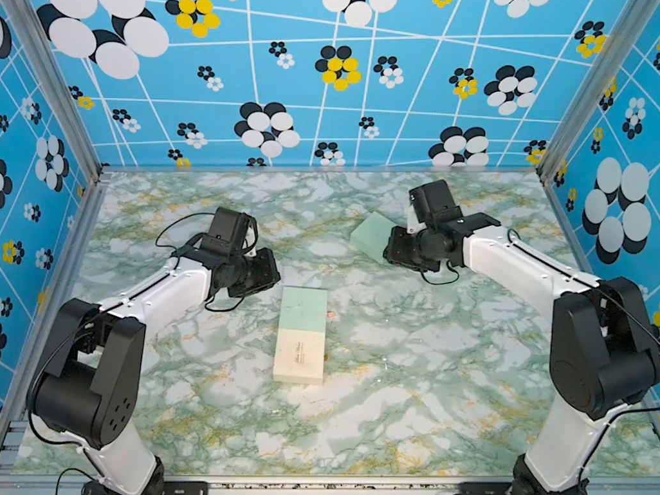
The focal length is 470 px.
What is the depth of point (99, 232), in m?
1.11
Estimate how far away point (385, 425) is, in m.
0.83
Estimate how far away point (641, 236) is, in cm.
93.4
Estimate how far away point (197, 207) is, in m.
1.15
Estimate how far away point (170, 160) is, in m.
1.24
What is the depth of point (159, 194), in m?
1.18
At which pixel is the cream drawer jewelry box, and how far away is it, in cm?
(299, 357), 88.1 cm
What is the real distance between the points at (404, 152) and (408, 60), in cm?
27.2
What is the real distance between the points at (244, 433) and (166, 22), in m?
0.80
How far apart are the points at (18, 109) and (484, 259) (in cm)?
90.5
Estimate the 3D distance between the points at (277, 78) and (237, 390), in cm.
66.2
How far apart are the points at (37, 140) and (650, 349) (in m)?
1.10
